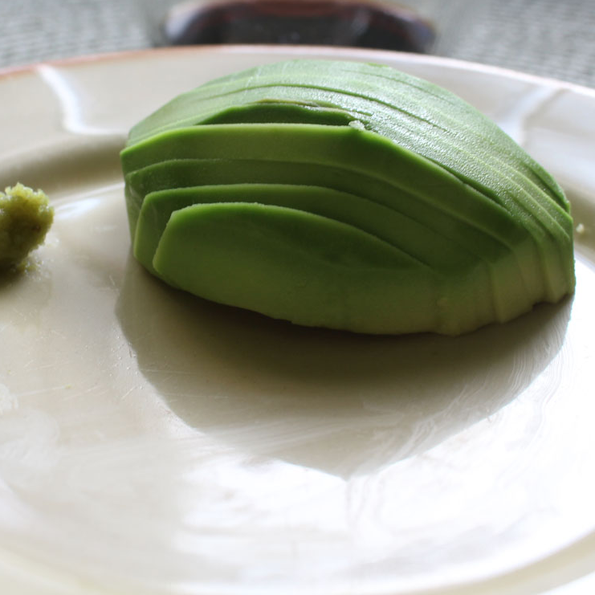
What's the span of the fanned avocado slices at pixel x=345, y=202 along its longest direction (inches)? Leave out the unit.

3

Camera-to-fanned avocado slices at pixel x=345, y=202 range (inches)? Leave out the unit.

11

